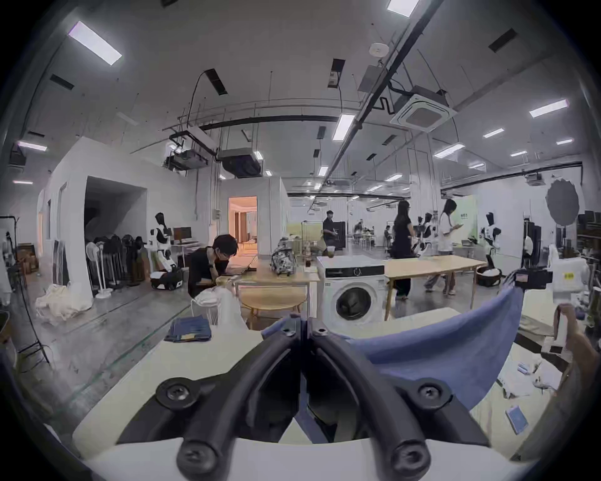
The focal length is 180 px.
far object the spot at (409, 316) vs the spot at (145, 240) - The spot at (145, 240)
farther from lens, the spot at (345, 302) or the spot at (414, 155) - The spot at (414, 155)
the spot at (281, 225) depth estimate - 6.56 m
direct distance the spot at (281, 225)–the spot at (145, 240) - 4.57 m
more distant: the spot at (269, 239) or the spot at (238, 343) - The spot at (269, 239)
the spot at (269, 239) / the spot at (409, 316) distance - 5.80 m
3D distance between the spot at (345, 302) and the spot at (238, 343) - 1.07 m
